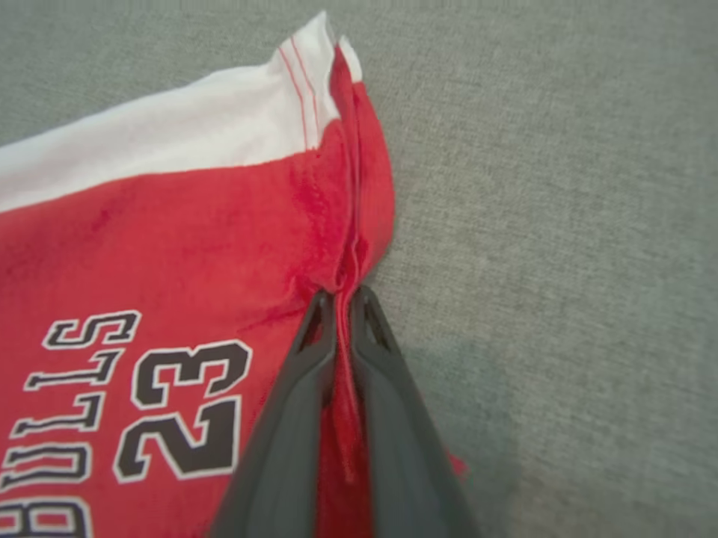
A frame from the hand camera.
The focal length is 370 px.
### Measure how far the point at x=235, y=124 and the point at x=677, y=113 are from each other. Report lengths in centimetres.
13.3

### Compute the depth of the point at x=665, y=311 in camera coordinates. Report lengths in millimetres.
95

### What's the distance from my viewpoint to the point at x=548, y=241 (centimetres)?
10.3

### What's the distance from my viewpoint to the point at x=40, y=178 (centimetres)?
10.9

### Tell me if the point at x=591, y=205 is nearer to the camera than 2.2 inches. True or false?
False

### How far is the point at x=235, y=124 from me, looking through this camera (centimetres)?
11.5

